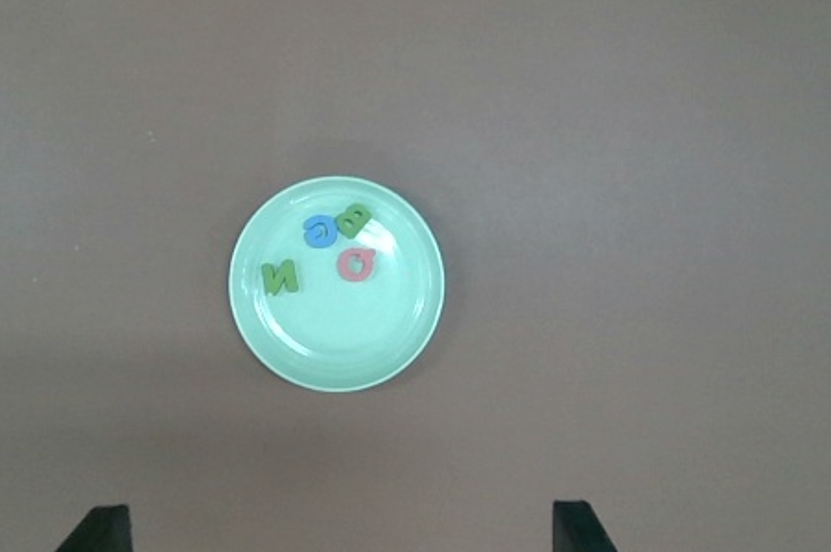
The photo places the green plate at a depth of 67.4 centimeters.
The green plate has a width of 19.7 centimeters.
